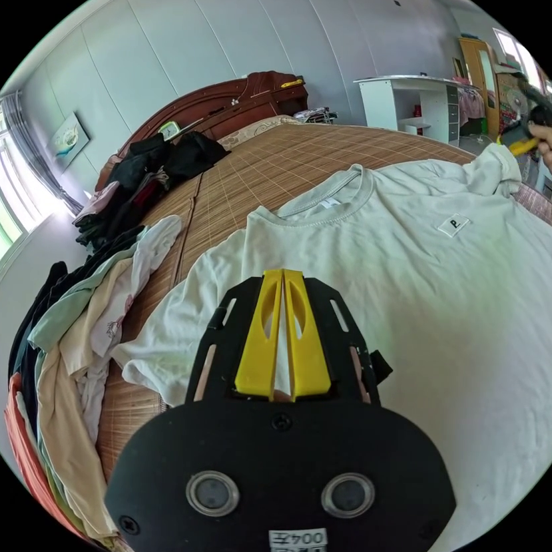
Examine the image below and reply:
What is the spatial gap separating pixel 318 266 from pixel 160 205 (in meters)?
1.146

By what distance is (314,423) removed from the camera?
0.045m

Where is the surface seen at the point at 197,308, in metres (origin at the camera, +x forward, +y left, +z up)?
(0.274, 0.121, -0.050)

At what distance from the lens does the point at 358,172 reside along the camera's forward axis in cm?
35.0

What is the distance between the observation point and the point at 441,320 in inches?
5.88

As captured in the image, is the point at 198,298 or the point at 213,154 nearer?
the point at 198,298

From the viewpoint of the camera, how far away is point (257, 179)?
58.2 centimetres

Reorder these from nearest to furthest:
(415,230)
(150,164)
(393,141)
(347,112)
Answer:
(415,230) → (393,141) → (150,164) → (347,112)

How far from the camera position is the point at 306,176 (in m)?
0.458

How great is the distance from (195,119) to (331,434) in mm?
2200

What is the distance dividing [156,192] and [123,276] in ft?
3.682

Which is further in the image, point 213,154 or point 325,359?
point 213,154

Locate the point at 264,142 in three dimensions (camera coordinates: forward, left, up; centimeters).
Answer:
(102.7, 8.3, 84.9)

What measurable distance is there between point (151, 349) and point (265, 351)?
0.957 ft

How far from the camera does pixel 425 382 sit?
12.4 cm

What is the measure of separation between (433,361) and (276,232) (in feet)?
0.976

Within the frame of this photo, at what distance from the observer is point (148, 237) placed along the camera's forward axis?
44.5cm

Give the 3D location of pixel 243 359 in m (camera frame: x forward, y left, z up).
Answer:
(0.070, 0.013, -0.033)

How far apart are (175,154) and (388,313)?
162.8cm

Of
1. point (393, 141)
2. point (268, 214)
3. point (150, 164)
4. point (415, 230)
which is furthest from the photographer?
point (150, 164)

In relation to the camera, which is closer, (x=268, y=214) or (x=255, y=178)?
(x=268, y=214)

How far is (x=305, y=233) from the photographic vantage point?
307 millimetres

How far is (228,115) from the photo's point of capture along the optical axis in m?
1.346
